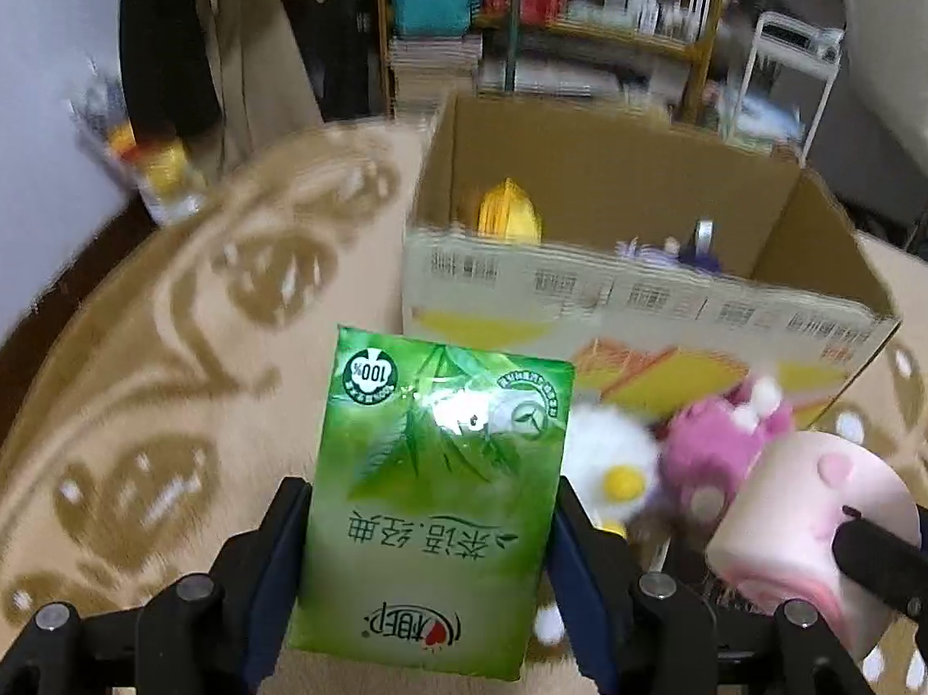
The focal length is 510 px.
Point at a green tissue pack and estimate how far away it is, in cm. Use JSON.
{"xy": [436, 503], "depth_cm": 9.8}
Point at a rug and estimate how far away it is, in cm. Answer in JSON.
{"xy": [103, 479], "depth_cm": 24.6}
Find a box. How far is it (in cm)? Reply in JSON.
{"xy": [638, 298], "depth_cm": 18.3}
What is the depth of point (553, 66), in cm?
93.5
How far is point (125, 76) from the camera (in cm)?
72.7
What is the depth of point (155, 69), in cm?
72.4
